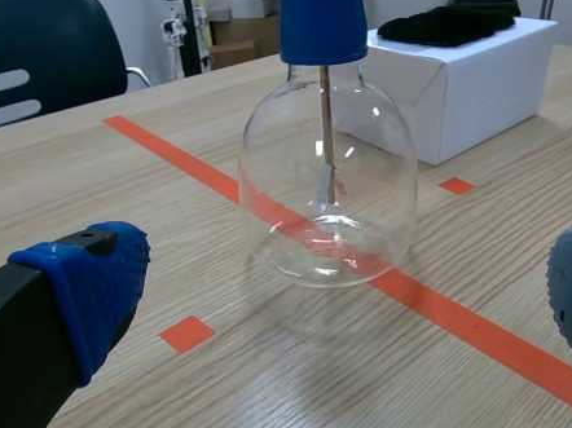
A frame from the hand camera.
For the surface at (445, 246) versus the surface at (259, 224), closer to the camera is the surface at (259, 224).
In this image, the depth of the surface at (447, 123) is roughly 452 millimeters.
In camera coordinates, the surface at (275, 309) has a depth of 326 millimeters.
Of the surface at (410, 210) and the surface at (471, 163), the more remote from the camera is the surface at (471, 163).
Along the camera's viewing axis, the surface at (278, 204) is 276 millimeters out.
